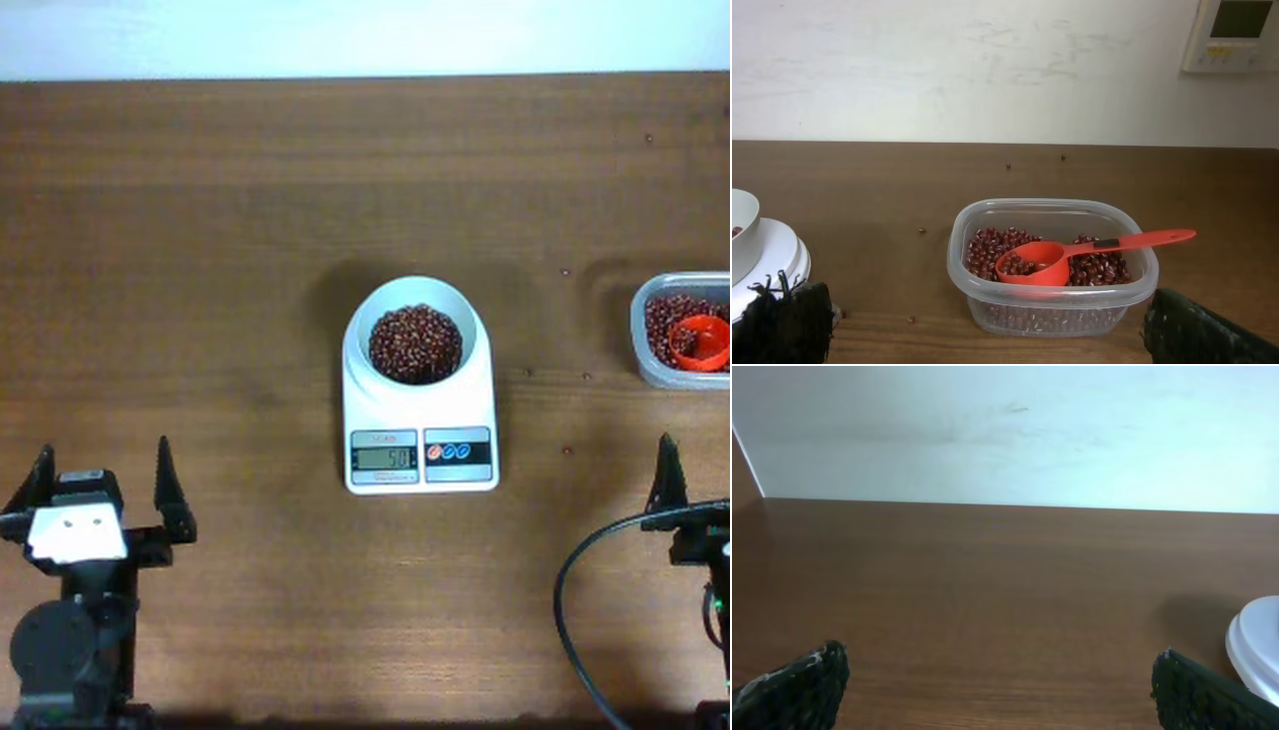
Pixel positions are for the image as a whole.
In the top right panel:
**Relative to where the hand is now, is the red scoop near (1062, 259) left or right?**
right

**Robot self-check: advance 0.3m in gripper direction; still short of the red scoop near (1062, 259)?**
No

